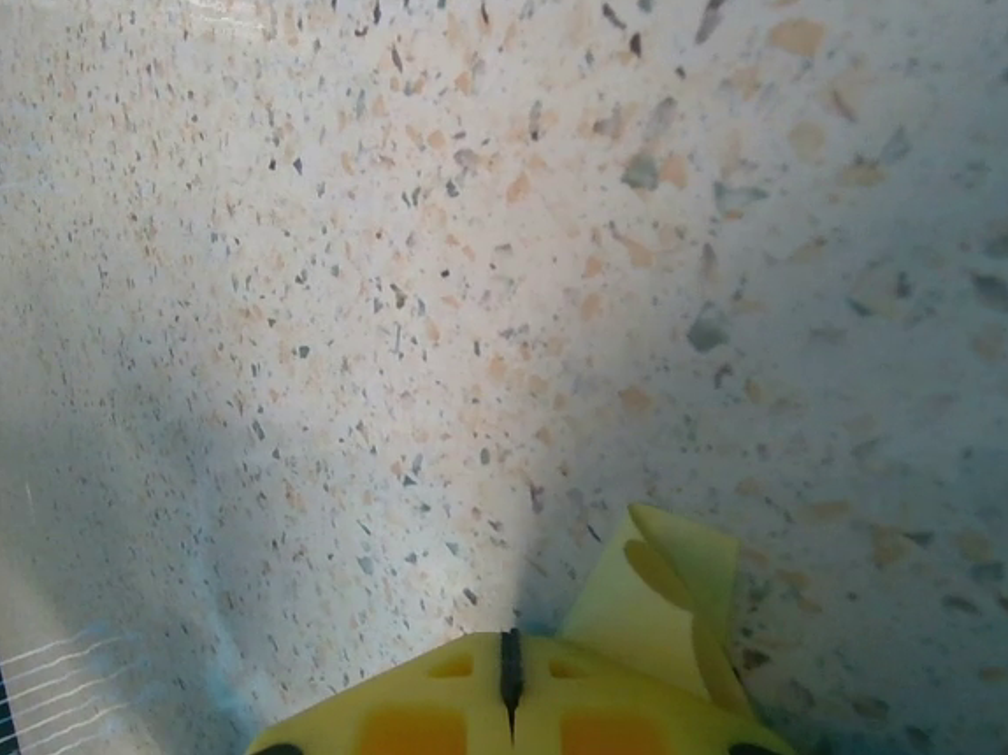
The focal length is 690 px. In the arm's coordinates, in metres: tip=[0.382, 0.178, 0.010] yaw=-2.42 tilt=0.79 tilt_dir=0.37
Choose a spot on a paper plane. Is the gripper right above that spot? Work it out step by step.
Paper plane: at (662, 590)
Where the gripper would land: (529, 661)
Gap right in the image ≈ 0.022 m
Gap up in the image ≈ 0.019 m
Image right, in the arm's axes = (cos(yaw), sin(yaw)) = (cos(-2.42), sin(-2.42)) = (-0.751, -0.661)
Image up, in the arm's axes = (-sin(yaw), cos(yaw)) = (0.661, -0.751)
Move = gap right × image right + gap up × image up = 0.022 × (-0.751, -0.661) + 0.019 × (0.661, -0.751) = (-0.004, -0.029) m
New position = tip + move = (0.382, 0.178) + (-0.004, -0.029) = (0.378, 0.149) m
Distance to move = √((-0.004)² + (-0.029)²) = 0.029 m
Lined up (within 0.02 m)? 0.029 ≥ 0.02, so no
